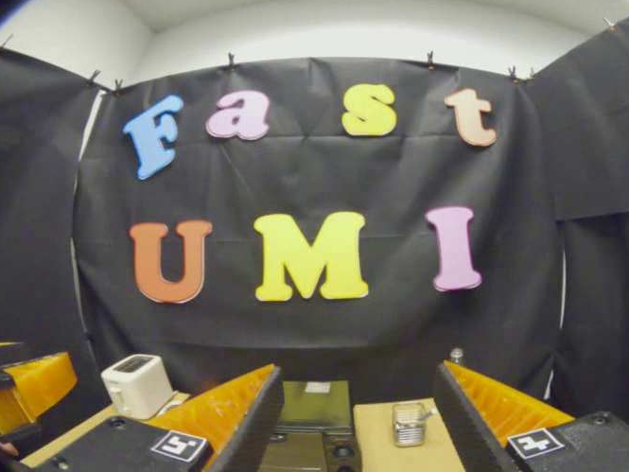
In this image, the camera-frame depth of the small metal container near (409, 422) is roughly 54.2 centimetres.
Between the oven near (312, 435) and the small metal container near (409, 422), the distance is 28.6 centimetres.
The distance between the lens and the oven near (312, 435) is 39.4 centimetres.
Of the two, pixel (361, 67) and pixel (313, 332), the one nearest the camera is pixel (313, 332).
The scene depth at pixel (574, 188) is 80.1 centimetres.
